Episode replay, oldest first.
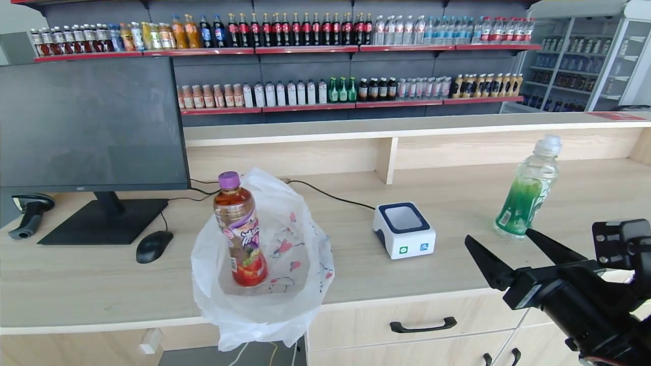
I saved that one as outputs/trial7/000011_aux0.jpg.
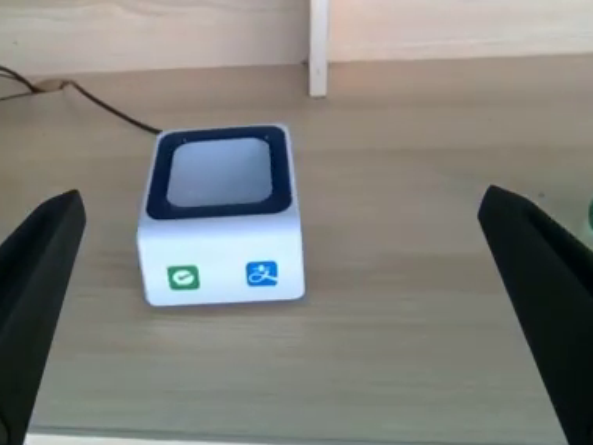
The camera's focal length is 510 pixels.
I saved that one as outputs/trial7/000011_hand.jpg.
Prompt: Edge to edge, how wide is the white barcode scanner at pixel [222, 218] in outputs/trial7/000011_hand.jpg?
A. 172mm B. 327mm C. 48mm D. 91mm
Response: D. 91mm

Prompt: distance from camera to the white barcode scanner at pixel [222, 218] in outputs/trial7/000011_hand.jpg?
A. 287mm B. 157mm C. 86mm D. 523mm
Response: A. 287mm

